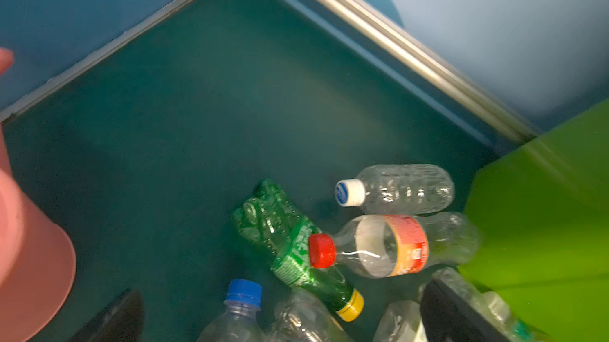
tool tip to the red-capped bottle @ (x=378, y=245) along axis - 0.130 metres.
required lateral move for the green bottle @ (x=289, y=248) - Right.
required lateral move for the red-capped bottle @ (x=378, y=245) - Right.
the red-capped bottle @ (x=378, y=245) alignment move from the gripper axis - Right: 0.100 metres, down: 0.124 metres.
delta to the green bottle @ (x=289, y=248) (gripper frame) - Right: 0.012 metres, down: 0.114 metres, forward: 0.120 metres.
